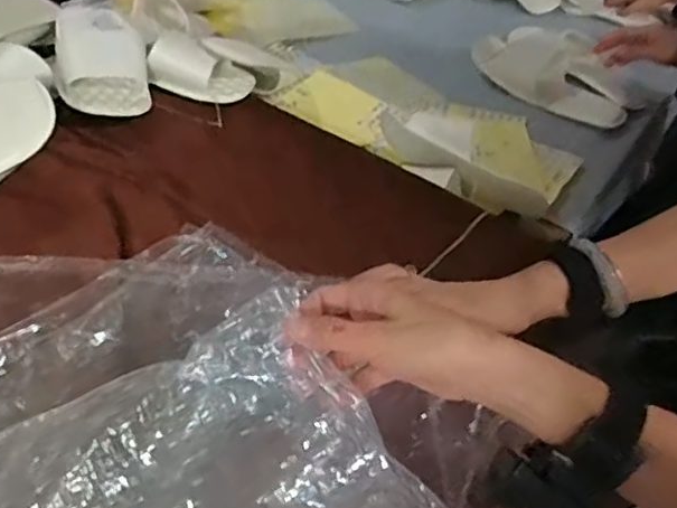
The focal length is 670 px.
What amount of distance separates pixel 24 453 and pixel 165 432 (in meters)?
0.086

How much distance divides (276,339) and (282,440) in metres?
0.070

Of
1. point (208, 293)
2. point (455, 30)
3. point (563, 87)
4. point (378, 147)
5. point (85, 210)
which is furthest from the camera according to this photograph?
point (455, 30)

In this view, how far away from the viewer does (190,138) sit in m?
0.768

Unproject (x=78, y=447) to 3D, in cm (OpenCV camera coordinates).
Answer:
(-14.3, 10.6, 36.4)

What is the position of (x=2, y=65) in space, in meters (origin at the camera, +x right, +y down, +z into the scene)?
(-0.376, -0.211, 0.743)

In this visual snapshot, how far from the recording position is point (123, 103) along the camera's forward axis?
0.769 meters

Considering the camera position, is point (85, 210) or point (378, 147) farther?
point (378, 147)

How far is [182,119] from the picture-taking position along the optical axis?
785mm

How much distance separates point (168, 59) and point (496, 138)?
496mm

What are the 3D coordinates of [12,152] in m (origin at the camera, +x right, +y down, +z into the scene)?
(-0.321, -0.100, 0.652)

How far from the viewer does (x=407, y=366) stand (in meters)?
0.403

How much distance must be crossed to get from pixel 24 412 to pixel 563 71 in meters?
0.997

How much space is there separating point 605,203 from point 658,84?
264 millimetres

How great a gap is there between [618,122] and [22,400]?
0.936 m

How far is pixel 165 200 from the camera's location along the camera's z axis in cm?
70.7

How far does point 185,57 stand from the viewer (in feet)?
2.675

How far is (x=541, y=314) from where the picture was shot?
20.35 inches

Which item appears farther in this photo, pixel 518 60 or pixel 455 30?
pixel 455 30

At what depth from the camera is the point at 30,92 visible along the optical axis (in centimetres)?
66.1

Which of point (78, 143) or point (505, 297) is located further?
point (78, 143)

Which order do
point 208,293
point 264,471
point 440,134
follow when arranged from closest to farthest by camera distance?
point 264,471 < point 208,293 < point 440,134

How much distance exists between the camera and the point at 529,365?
386mm
